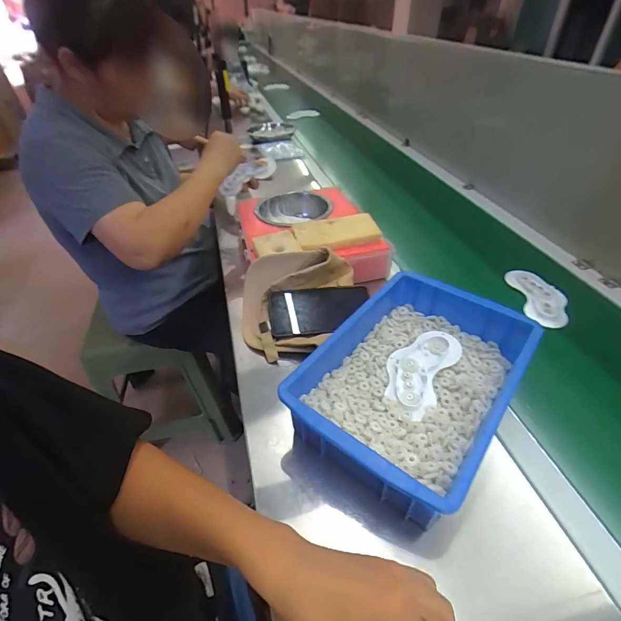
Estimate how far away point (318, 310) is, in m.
0.560
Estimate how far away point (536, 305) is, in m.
0.622
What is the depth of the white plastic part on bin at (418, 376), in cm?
47.4
